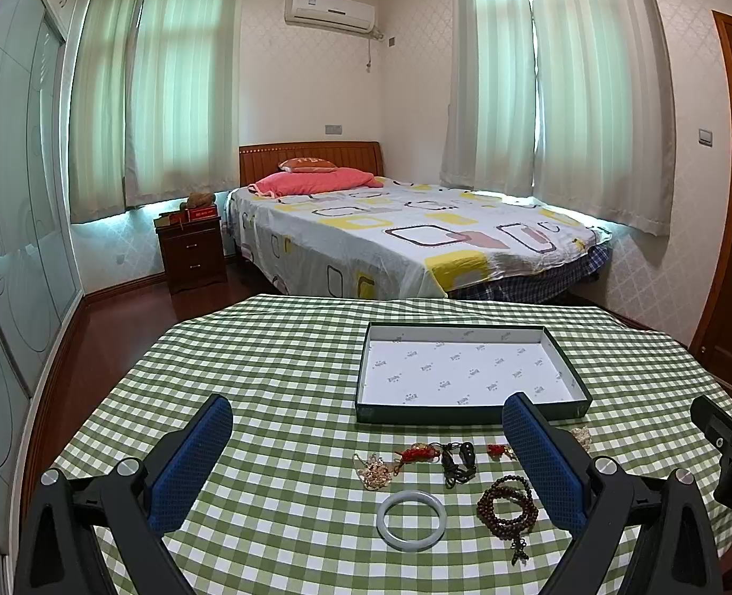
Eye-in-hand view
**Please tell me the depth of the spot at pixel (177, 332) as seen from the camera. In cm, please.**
60.3 cm or so.

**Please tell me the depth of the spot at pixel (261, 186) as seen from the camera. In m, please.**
Around 2.191 m.

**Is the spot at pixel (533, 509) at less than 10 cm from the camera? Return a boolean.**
false

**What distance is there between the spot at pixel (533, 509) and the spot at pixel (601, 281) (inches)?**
It comes to 72.6 in.

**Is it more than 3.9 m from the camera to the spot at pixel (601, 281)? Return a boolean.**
false

